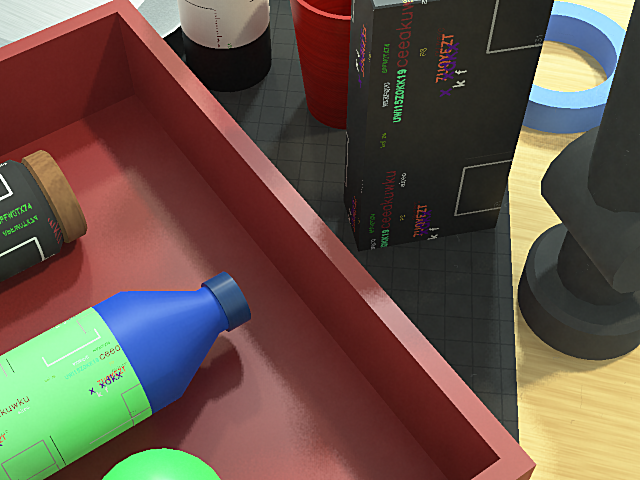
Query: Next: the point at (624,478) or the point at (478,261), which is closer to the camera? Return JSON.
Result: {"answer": "point at (624,478)"}
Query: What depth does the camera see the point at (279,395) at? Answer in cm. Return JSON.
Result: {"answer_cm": 51.0}
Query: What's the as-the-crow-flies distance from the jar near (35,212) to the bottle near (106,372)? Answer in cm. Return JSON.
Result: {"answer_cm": 11.7}
